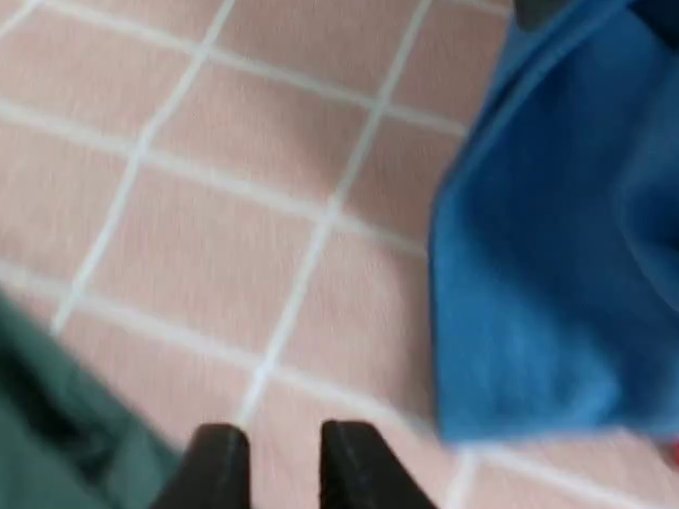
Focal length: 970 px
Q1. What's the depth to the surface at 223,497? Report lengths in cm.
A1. roughly 9 centimeters

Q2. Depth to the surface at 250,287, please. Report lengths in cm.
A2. roughly 22 centimeters

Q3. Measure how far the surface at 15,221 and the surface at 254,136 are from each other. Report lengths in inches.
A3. roughly 2 inches

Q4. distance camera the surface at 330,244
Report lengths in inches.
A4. roughly 9 inches

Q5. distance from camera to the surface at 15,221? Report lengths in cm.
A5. roughly 22 centimeters

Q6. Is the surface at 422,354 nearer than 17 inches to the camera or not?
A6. yes

